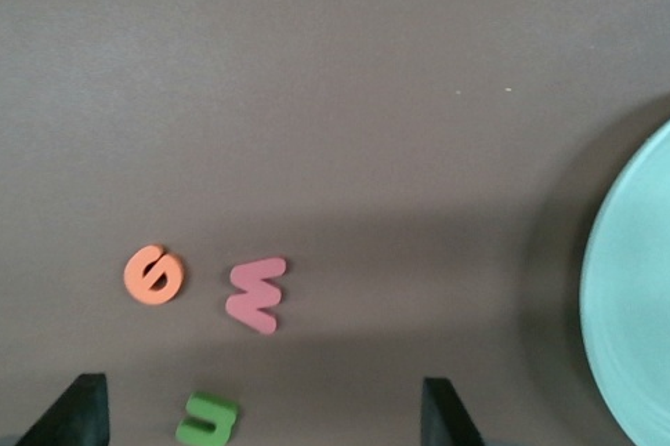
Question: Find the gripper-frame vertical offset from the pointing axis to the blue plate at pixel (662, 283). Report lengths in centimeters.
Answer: Up 0.8 cm.

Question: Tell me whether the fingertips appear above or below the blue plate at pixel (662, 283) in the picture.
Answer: Below.

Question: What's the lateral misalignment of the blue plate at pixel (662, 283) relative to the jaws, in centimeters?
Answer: Right 18.0 cm.

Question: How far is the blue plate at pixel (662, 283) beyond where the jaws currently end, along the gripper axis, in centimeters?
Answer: Approximately 8.6 cm.

